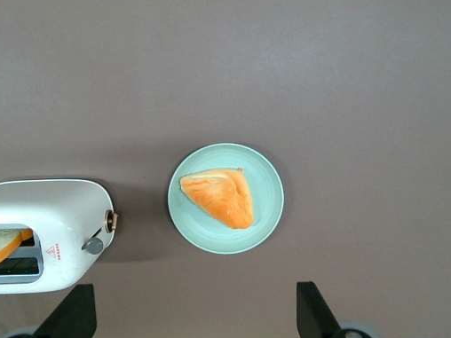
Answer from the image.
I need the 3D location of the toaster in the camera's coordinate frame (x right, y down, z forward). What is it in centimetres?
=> (-20.9, 7.2, 47.3)
